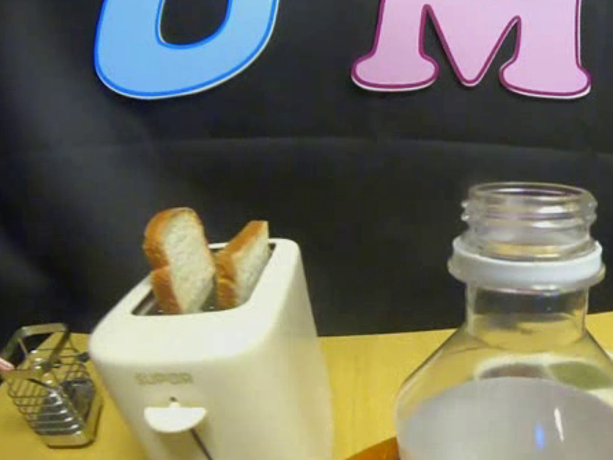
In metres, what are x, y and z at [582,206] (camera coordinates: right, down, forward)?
(0.056, -0.006, 0.080)

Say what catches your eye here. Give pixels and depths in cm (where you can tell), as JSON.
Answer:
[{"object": "white toaster", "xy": [215, 392], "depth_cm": 21.7}, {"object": "wire basket", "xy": [52, 385]}, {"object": "clear plastic bottle", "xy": [517, 424]}]

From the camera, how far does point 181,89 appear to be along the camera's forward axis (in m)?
0.573

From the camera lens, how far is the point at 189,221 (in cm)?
35.1

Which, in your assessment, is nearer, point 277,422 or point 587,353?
point 587,353

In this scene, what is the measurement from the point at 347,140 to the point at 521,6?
0.334 meters

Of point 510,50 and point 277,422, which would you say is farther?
point 510,50

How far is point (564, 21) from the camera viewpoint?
0.521 m

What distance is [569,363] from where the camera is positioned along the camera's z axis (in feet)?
0.264

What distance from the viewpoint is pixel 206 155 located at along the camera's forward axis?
1.932 ft

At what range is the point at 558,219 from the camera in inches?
3.14

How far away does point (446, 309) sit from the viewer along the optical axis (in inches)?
24.41

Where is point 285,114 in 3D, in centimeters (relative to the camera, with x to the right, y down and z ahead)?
(-3.6, -16.6, 57.4)

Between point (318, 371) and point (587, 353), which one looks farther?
point (318, 371)

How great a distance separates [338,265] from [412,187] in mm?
156

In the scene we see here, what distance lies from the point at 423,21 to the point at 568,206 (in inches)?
22.08

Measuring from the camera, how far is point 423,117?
56.4 cm

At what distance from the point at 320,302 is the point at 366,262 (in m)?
0.092
